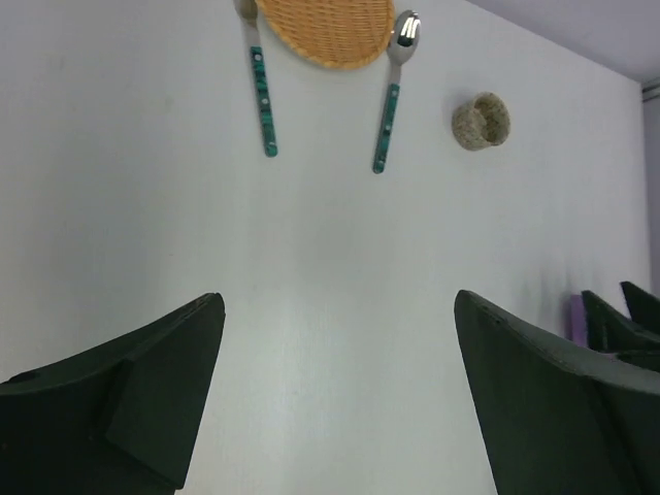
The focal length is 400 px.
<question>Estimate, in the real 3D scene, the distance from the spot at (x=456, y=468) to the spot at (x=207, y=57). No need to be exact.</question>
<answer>Estimated: 22 inches.</answer>
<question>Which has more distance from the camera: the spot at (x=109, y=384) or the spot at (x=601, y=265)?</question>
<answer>The spot at (x=601, y=265) is the more distant one.</answer>
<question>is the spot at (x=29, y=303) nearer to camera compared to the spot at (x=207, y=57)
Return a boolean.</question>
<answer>True</answer>
